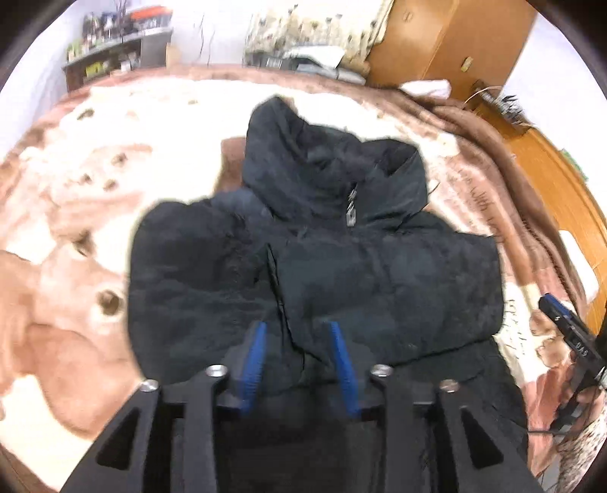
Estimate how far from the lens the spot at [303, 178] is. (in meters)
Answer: Approx. 0.28 meters
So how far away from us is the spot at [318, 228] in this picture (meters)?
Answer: Approx. 0.27 meters
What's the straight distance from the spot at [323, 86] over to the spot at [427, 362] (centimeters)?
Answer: Approx. 92 centimeters
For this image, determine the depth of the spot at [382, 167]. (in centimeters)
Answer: Approx. 33 centimeters
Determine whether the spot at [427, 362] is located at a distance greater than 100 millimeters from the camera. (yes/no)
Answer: Yes
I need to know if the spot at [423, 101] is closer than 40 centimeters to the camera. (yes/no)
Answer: No
